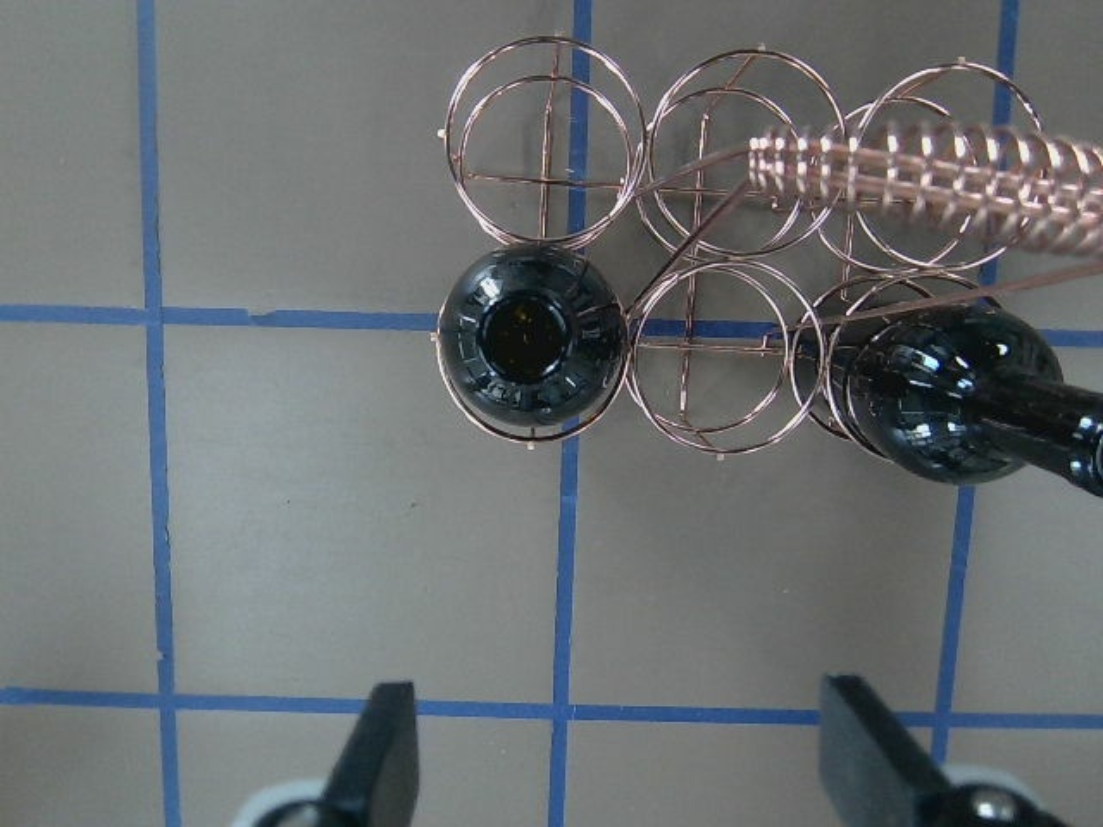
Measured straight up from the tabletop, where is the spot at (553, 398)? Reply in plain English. Its height is 17.2 centimeters.
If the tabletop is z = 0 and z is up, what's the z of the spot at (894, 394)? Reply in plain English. It's 15.9 centimeters up.
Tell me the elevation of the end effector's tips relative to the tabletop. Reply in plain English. I'd estimate 31.5 centimeters.
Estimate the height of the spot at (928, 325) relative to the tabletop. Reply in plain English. It's 15.1 centimeters up.
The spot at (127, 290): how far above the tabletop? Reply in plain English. It's 0.0 centimeters up.
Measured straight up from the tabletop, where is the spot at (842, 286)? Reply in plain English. Its height is 1.6 centimeters.
